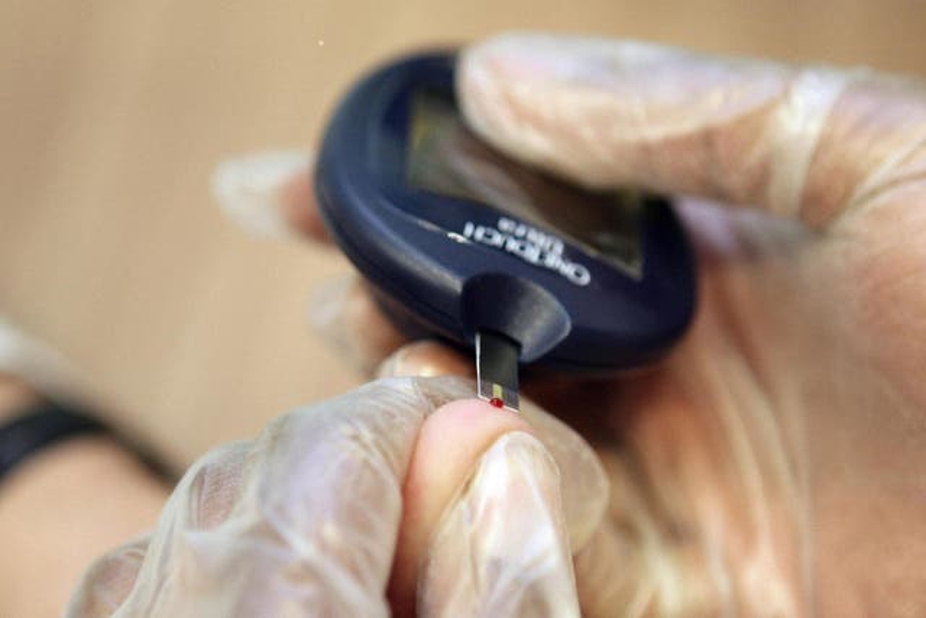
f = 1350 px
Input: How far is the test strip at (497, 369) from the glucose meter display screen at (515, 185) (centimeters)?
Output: ~4.9 centimeters
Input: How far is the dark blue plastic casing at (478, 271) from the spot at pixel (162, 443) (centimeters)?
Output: ~12.5 centimeters
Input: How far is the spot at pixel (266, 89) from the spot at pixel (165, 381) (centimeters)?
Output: ~7.1 centimeters
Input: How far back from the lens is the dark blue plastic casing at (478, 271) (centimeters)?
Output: Around 19.2 centimeters.
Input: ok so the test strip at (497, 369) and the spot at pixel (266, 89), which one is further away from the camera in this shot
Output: The spot at pixel (266, 89) is more distant.
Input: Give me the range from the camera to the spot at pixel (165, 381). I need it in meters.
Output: 0.285 meters from the camera.
